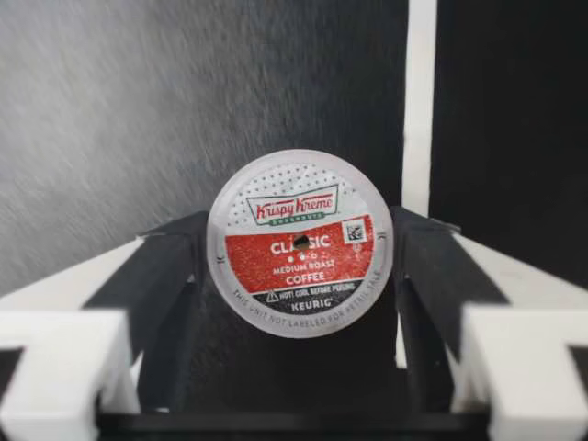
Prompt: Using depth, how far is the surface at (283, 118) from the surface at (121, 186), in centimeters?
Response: Approx. 6 cm.

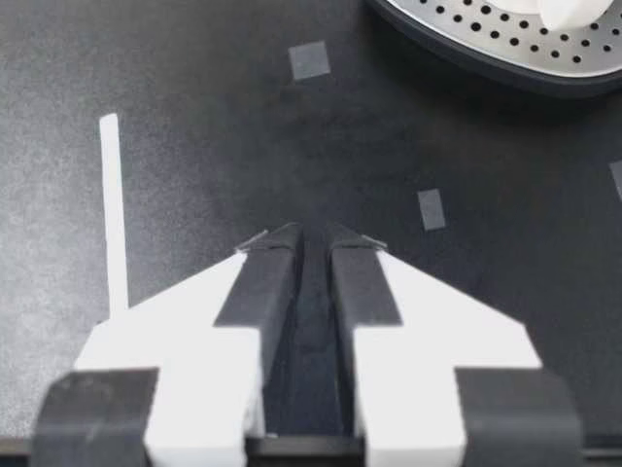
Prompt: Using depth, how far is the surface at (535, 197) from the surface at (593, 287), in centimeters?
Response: Approx. 5 cm.

